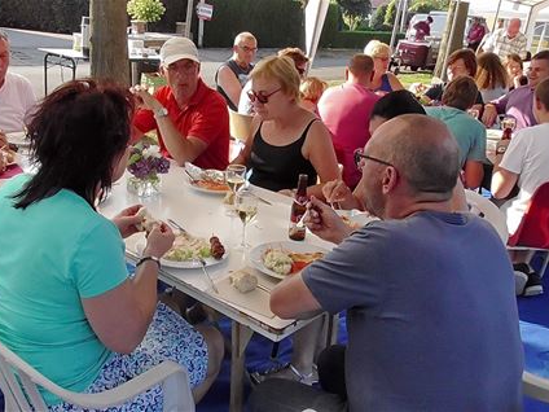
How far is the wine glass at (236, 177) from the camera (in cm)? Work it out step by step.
Edges: (235, 164), (235, 194)
True span ~ 13.0 cm
Span in pixels = 194 - 164 = 30 px
Focal length ~ 530 px
Depth = focal length * true span / span in pixels = 530 * 13.0 / 30 = 229.7 cm
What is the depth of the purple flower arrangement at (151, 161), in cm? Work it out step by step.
Edges: (128, 161), (170, 161)
True span ~ 18.9 cm
Span in pixels = 170 - 128 = 42 px
Depth = focal length * true span / span in pixels = 530 * 18.9 / 42 = 238.5 cm
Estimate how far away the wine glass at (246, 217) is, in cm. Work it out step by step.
Edges: (238, 191), (246, 246)
True span ~ 21.2 cm
Span in pixels = sqrt((246 - 238)**2 + (246 - 191)**2) = 56 px
Depth = focal length * true span / span in pixels = 530 * 21.2 / 56 = 200.6 cm
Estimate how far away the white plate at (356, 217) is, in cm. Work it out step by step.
Edges: (335, 210), (377, 219)
True span ~ 18.6 cm
Span in pixels = sqrt((377 - 335)**2 + (219 - 210)**2) = 43 px
Depth = focal length * true span / span in pixels = 530 * 18.6 / 43 = 229.3 cm
